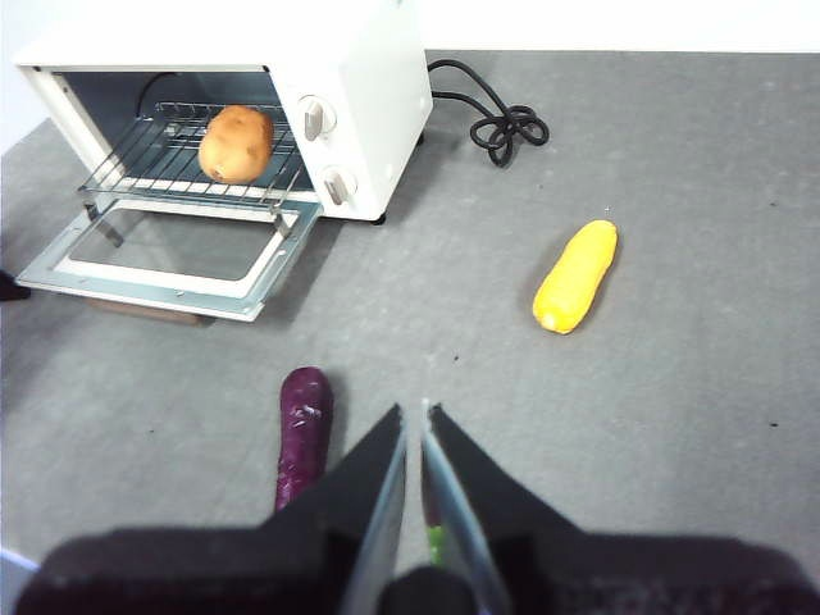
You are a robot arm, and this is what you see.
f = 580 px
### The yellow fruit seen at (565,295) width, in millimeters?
about 41 mm

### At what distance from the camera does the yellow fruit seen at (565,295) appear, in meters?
about 0.49 m

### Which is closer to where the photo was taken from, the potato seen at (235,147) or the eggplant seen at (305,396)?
the eggplant

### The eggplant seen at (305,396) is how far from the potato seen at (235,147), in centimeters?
about 25 cm

